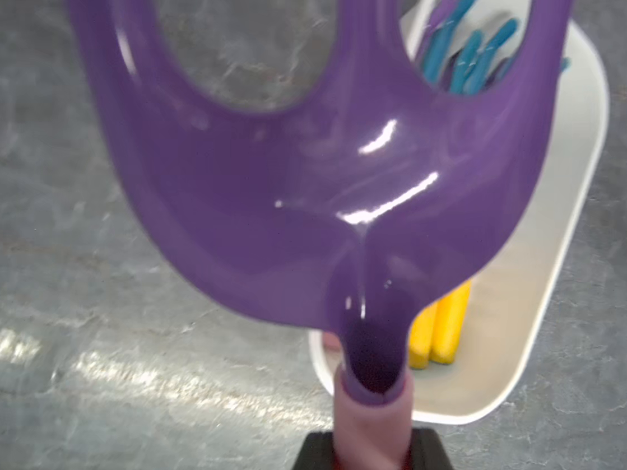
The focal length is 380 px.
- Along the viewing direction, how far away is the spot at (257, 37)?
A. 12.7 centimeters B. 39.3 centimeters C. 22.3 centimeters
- C
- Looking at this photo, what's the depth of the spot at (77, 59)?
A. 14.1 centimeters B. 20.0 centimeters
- B
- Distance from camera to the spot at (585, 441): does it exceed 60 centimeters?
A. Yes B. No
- B
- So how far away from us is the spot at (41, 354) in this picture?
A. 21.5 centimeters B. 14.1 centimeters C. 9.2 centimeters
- A
